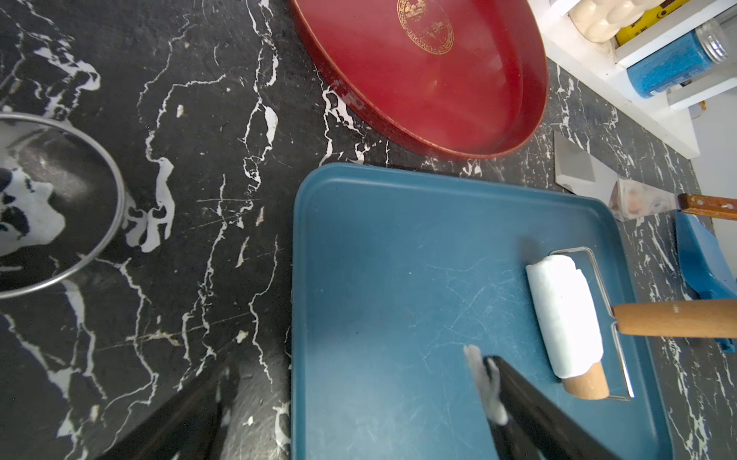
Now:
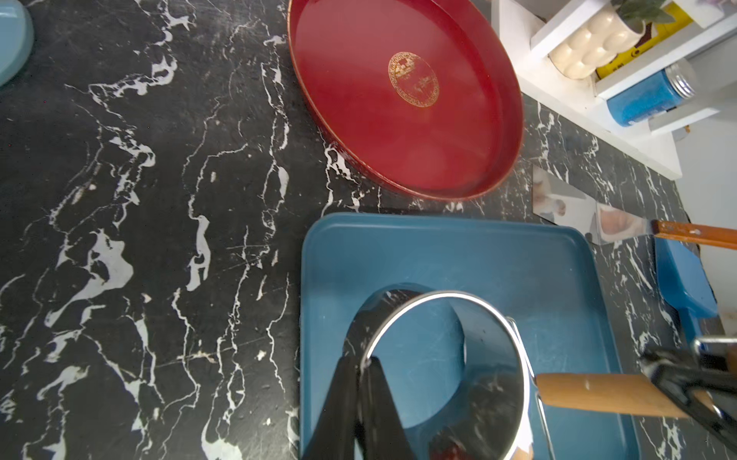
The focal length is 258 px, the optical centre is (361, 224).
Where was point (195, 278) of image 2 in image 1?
[154, 236]
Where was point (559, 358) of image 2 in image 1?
hidden
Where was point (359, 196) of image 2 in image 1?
[364, 149]
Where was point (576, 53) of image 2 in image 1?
[601, 10]
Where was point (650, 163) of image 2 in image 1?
[668, 139]
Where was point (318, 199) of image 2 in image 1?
[315, 149]
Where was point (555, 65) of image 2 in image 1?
[575, 25]
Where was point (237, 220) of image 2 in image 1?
[211, 167]
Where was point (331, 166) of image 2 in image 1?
[330, 111]
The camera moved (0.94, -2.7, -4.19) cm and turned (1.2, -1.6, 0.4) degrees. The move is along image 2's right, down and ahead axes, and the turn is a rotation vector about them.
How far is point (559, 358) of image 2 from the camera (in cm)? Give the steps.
In image 1: hidden, so can't triangulate
Depth ≈ 28.9 cm
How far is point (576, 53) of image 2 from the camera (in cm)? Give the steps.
In image 1: (601, 10)
Lens distortion: small, but non-square pixels can throw off triangulation
Depth ≈ 38.5 cm
